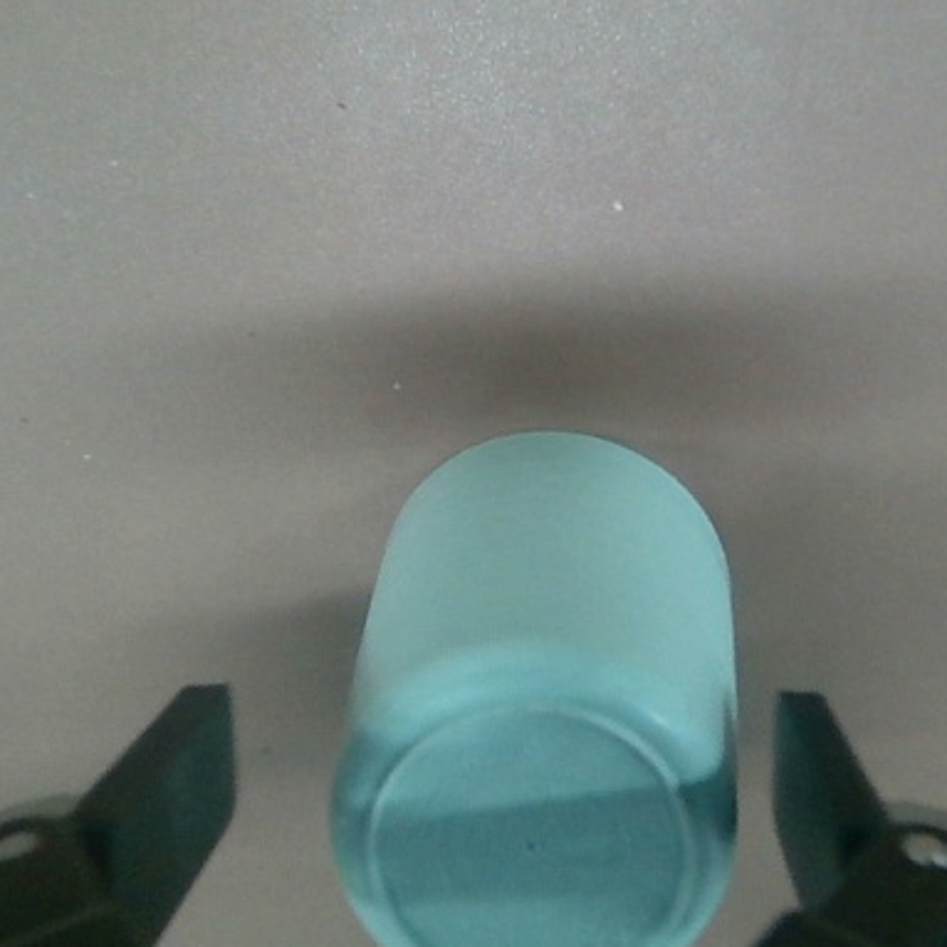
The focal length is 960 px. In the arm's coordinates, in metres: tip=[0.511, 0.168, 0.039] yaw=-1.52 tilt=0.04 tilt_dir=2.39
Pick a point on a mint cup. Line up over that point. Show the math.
Mint cup: at (535, 780)
Where the gripper would land: (514, 718)
Error right in the picture ≈ 0.007 m
Error up in the picture ≈ 0.013 m, after correcting for the viewing angle (in raw pixels, the point is below the landing spot)
Picture right, in the arm's axes = (cos(yaw), sin(yaw)) = (cos(-1.52), sin(-1.52)) = (0.051, -0.999)
Picture up, in the arm's axes = (-sin(yaw), cos(yaw)) = (0.999, 0.051)
Move = error right × picture right + error up × picture up = 0.007 × (0.051, -0.999) + 0.013 × (0.999, 0.051) = (0.013, -0.006) m
New position = tip + move = (0.511, 0.168) + (0.013, -0.006) = (0.524, 0.162) m
Length of the move = √(0.013² + (-0.006)²) = 0.014 m
Lined up to begin with (within 0.02 m)? 0.014 < 0.02, so yes
